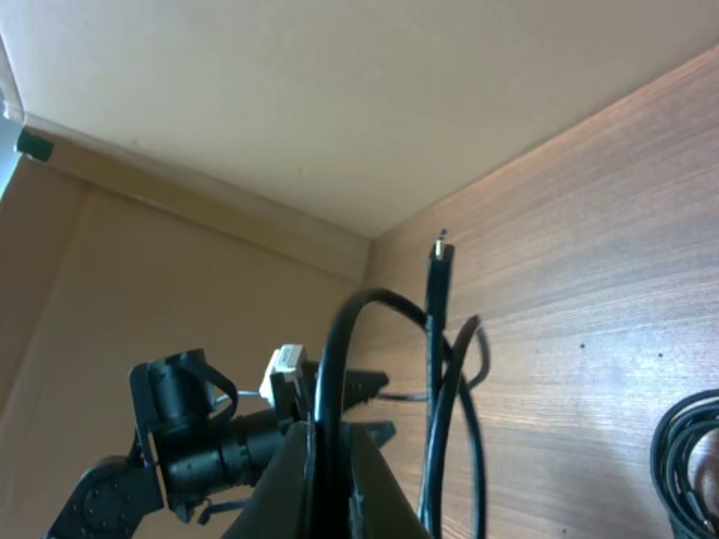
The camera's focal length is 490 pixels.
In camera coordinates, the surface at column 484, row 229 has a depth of 0.747m.
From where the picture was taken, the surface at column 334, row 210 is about 1.026m away.
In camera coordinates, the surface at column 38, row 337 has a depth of 0.875m.
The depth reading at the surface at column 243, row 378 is 0.986m.
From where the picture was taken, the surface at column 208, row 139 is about 0.857m away.
